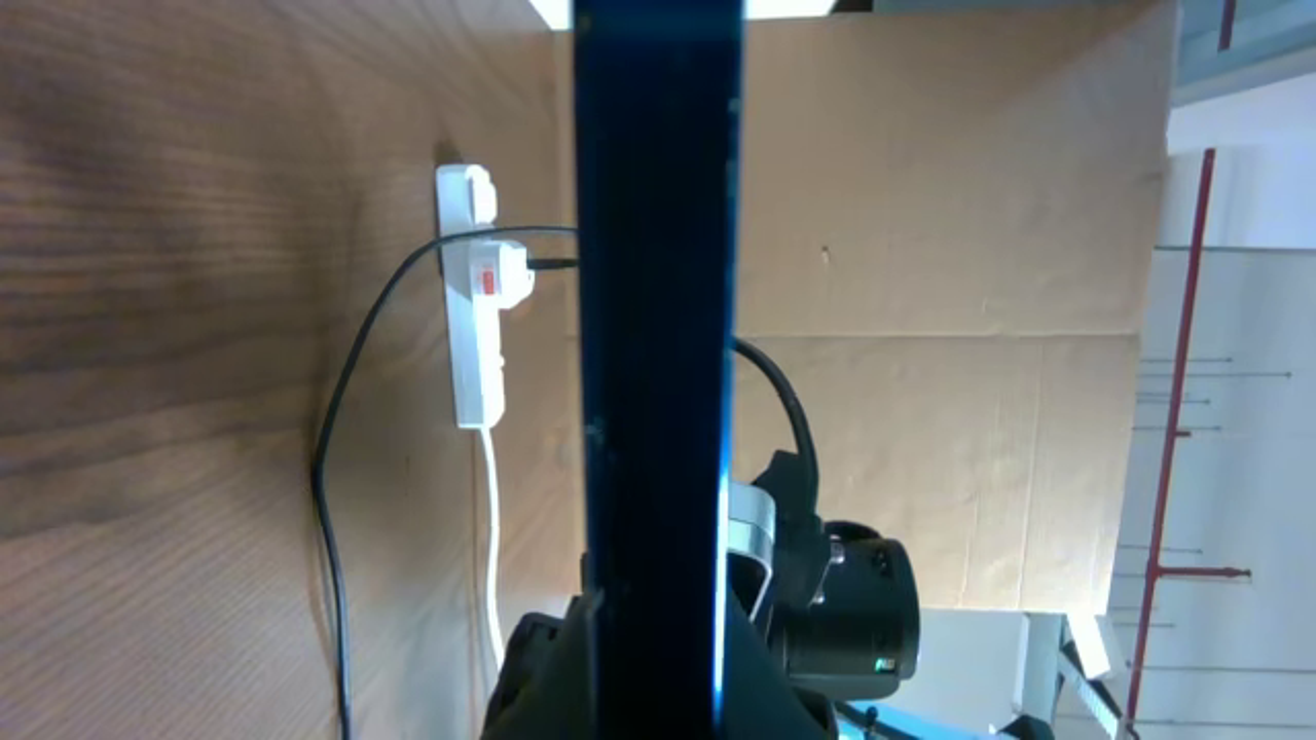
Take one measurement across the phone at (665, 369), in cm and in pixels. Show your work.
True size ~ 1.2 cm
Endpoints: (582, 369), (728, 369)
Size in the image = 728 - 582 = 146 px
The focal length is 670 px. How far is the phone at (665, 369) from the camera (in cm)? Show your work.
Distance from the camera = focal length * true size / size in the image = 670 * 1.2 / 146 = 5.5 cm
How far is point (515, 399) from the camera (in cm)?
69.9
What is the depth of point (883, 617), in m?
0.26
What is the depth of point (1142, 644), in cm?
306.5
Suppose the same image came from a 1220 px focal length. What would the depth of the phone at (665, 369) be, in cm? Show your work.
Distance from the camera = focal length * true size / size in the image = 1220 * 1.2 / 146 = 10.0 cm
